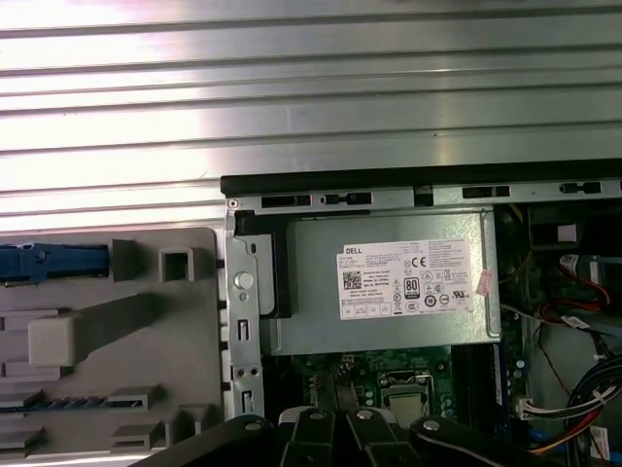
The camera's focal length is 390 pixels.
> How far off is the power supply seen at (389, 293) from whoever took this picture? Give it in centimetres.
22.0 centimeters.
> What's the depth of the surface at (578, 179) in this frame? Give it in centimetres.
21.4 centimeters.
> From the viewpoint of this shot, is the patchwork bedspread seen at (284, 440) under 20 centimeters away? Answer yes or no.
I'd need a view that shows the patchwork bedspread, and this one doesn't.
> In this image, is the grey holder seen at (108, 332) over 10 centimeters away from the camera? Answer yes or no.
Yes.
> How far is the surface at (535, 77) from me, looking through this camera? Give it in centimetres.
38.6 centimeters.
